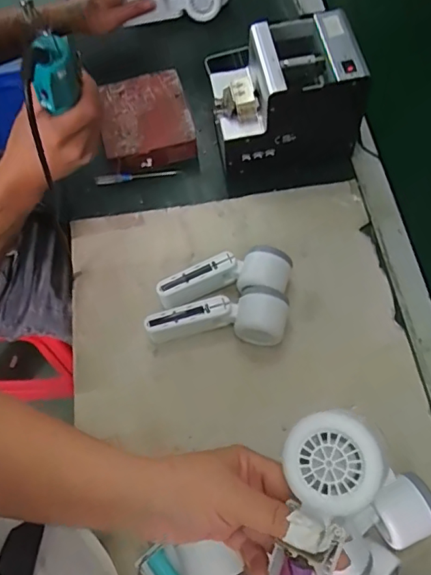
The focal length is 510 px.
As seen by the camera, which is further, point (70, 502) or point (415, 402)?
point (415, 402)

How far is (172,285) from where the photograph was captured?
1.993 ft

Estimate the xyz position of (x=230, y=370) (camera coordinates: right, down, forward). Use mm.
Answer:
(18, 100, 611)

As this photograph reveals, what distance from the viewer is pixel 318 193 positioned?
0.701 m

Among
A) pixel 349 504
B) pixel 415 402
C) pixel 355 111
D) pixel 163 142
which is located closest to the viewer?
pixel 349 504

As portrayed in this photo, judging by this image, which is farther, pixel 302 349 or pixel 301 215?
pixel 301 215

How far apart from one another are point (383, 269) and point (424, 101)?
2.244 ft

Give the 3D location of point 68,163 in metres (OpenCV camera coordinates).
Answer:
(-0.155, -0.130, 0.530)

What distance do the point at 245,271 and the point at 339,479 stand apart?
349mm

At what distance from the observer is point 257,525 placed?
0.293m

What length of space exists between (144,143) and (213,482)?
518 millimetres

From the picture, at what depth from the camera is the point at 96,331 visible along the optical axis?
0.624 m

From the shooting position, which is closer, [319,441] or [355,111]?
[319,441]

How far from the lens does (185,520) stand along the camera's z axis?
0.984 ft

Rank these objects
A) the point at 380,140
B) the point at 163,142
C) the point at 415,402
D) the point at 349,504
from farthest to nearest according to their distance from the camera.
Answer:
1. the point at 380,140
2. the point at 163,142
3. the point at 415,402
4. the point at 349,504

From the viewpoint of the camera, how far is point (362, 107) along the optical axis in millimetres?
638

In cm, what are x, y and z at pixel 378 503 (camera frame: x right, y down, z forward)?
(16.0, 21.3, 49.6)

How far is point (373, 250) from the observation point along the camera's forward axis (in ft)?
2.136

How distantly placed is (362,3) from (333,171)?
52.1 cm

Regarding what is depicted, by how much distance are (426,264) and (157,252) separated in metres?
0.792

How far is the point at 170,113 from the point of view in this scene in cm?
72.5

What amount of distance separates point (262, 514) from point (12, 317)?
65.9 centimetres

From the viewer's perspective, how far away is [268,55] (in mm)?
612
